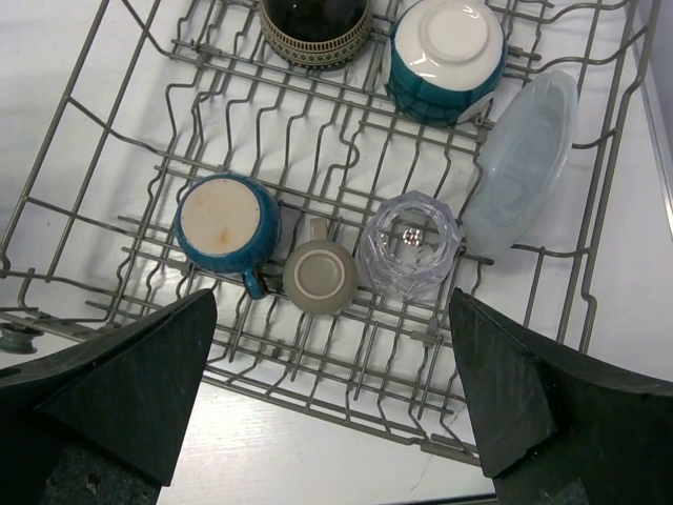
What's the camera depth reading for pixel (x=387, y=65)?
377 mm
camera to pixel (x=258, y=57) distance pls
419 mm
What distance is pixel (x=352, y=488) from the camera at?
363 mm
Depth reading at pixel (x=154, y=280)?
387 mm
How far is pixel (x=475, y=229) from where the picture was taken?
350 mm
